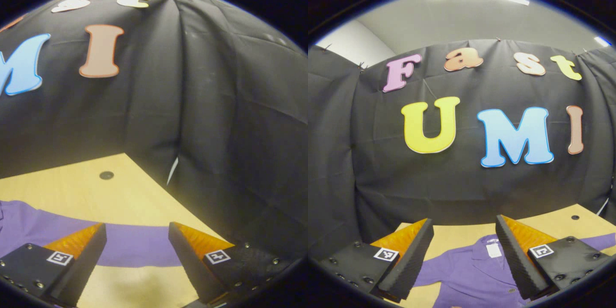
Q: Please report the distance between the lens and the long sleeve @ (138, 245). Measure in meters. A rough figure will do.
A: 0.25
Q: Is the separation between the surface at (166, 197) and the camera under 0.6 meters? (Y/N)
A: Y
Q: distance camera the surface at (210, 75)
Measure in meters. A rough figure will do.
A: 0.49
Q: If you stretched a string from the long sleeve @ (138, 245) straight to the black cloth walls @ (231, 129), how long would it be? Measure in meters. A rough figure will do.
A: 0.54
Q: Identify whichever of the surface at (137, 118) and the surface at (219, 113) lies farther from the camera.
A: surface at (137, 118)
Q: does the camera sit more than 0.8 meters from the black cloth walls @ (231, 129)
(Y/N)
A: N
